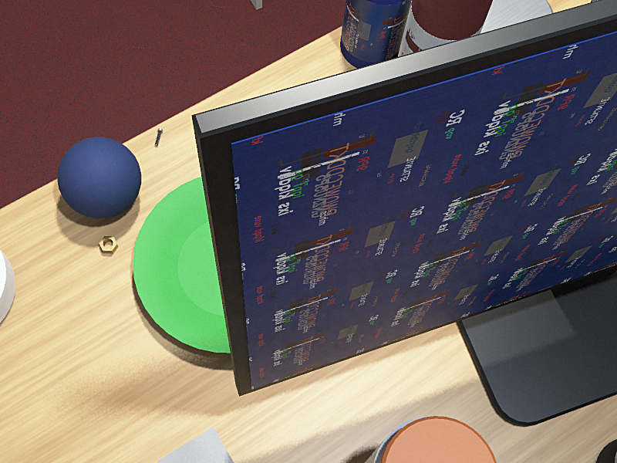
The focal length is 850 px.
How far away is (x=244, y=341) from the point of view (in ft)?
1.492

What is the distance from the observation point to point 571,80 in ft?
0.957

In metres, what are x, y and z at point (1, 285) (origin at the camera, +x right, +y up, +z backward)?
(-0.237, -0.042, -0.652)

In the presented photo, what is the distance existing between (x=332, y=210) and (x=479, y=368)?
0.386 meters

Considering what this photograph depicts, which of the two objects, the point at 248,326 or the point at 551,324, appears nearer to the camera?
the point at 248,326

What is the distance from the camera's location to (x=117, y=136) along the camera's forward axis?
64.84 inches

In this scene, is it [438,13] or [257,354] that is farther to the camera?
[438,13]

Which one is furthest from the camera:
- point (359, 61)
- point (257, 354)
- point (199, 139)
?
point (359, 61)

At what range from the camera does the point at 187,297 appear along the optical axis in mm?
685

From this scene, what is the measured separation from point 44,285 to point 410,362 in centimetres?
30.3

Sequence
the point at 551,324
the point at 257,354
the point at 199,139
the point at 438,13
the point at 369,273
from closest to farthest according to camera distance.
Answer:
the point at 199,139 → the point at 369,273 → the point at 257,354 → the point at 438,13 → the point at 551,324

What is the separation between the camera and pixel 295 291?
40.2 centimetres

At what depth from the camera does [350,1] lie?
712mm

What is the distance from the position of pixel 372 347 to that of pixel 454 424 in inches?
3.51

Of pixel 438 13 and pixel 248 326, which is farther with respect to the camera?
pixel 438 13

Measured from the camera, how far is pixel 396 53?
2.523 ft

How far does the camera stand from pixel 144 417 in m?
0.651

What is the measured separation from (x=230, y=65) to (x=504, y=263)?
1.303 metres

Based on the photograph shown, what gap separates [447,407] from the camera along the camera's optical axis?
0.665 metres

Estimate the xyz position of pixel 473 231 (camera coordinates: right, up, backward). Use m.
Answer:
(0.081, 0.000, -0.415)

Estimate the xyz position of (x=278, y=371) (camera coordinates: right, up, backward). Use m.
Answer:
(-0.020, -0.091, -0.548)

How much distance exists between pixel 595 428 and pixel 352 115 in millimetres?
496

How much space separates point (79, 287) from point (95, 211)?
0.066 m
